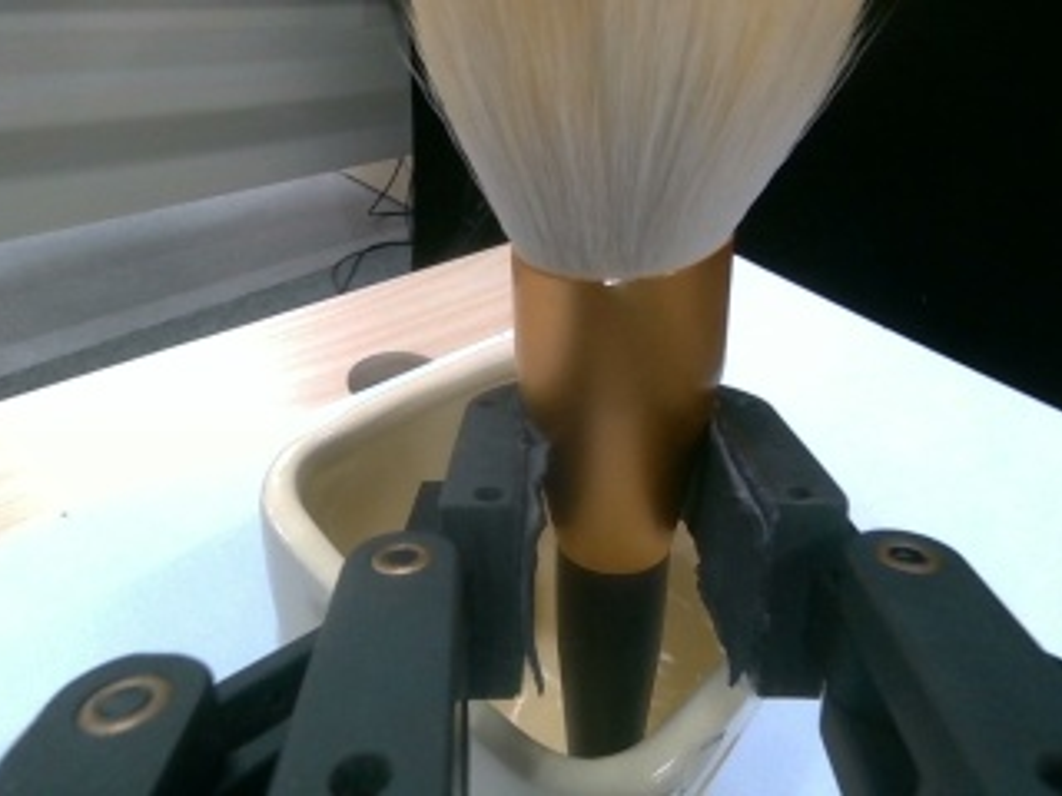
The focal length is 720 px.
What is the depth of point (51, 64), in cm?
107.8
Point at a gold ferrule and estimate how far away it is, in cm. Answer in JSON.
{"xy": [622, 399], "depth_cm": 8.4}
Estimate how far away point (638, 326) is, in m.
0.080
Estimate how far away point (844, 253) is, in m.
0.753
